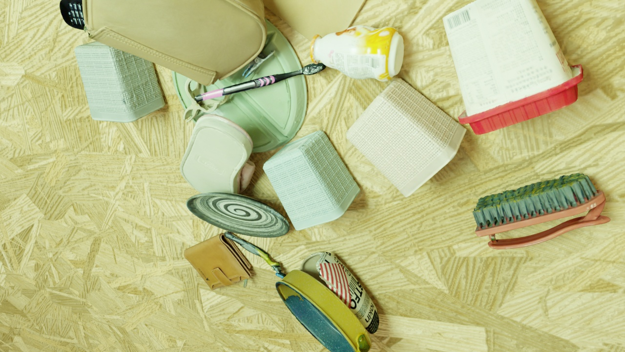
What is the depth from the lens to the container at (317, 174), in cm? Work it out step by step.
Edge pixels: (292, 142), (333, 220)
True size across the line of sight ≈ 13.0 cm
Size in pixels = √((333 − 292)² + (220 − 142)²) = 88 px
Focal length ≈ 450 px
Depth = focal length × true size / size in pixels = 450 × 13.0 / 88 = 66.5 cm
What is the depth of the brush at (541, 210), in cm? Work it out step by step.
Edge pixels: (475, 230), (604, 196)
True size across the line of sight ≈ 16.5 cm
Size in pixels = √((604 − 475)² + (230 − 196)²) = 133 px
Depth = focal length × true size / size in pixels = 450 × 16.5 / 133 = 55.8 cm
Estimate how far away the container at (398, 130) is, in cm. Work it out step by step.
Edge pixels: (372, 101), (441, 169)
True size across the line of sight ≈ 12.0 cm
Size in pixels = √((441 − 372)² + (169 − 101)²) = 97 px
Depth = focal length × true size / size in pixels = 450 × 12.0 / 97 = 55.7 cm
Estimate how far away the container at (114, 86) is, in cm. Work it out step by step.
Edge pixels: (96, 41), (117, 122)
True size across the line of sight ≈ 13.2 cm
Size in pixels = √((117 − 96)² + (122 − 41)²) = 84 px
Depth = focal length × true size / size in pixels = 450 × 13.2 / 84 = 70.7 cm
